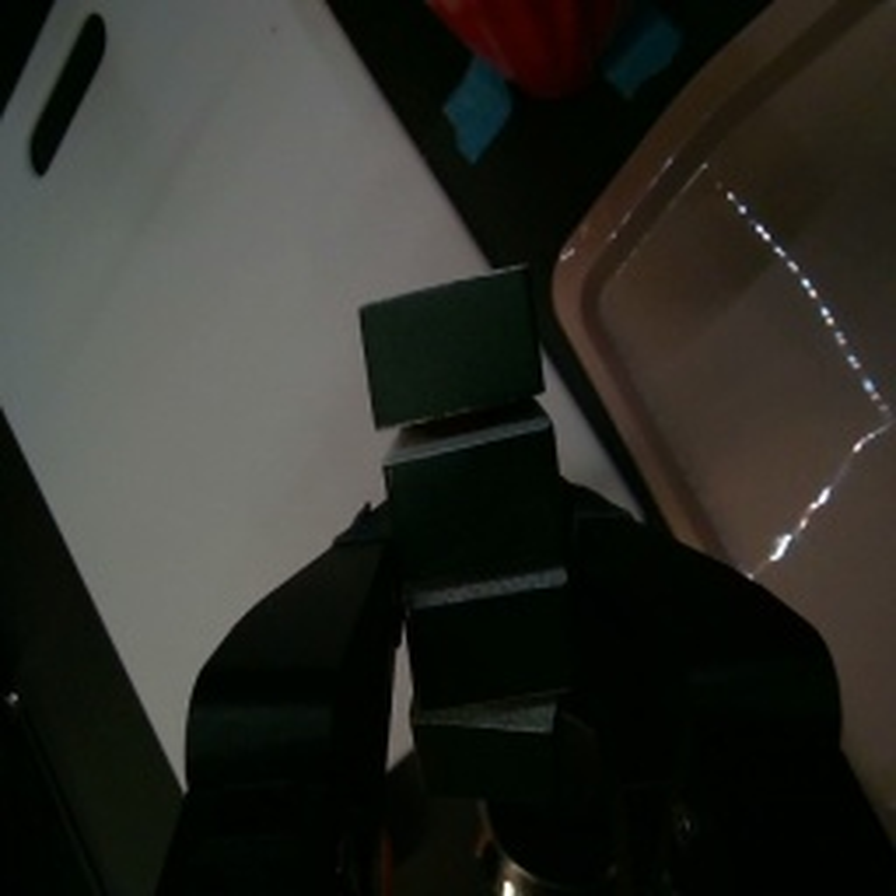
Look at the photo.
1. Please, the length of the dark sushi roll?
3.5 centimetres or so.
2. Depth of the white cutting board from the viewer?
29.6 centimetres or so.
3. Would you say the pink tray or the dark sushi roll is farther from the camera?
That's the pink tray.
